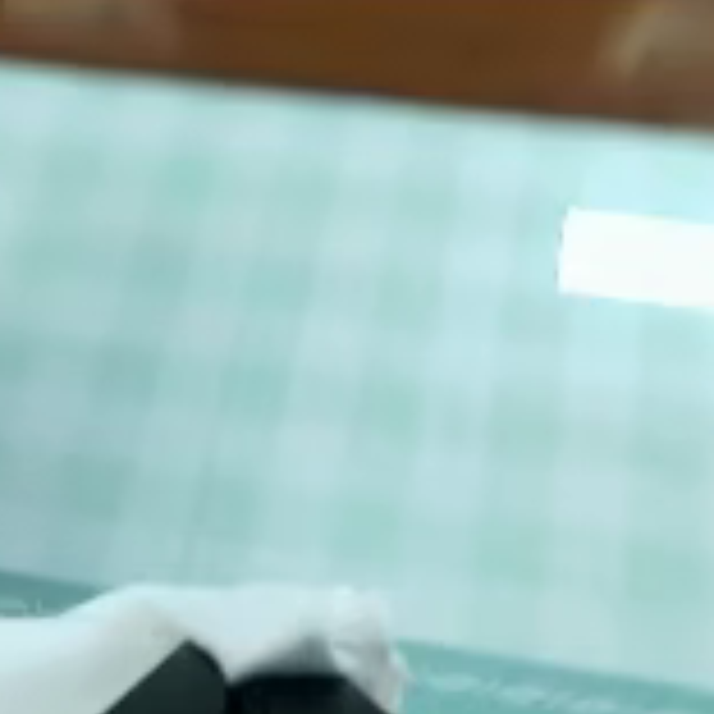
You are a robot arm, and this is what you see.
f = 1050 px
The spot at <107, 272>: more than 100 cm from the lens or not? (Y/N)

N

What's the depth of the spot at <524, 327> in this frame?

64.0 cm

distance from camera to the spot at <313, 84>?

72.1 cm

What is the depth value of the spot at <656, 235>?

67.0 cm

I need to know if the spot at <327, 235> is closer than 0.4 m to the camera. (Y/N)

N

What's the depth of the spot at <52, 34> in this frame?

73.4 cm

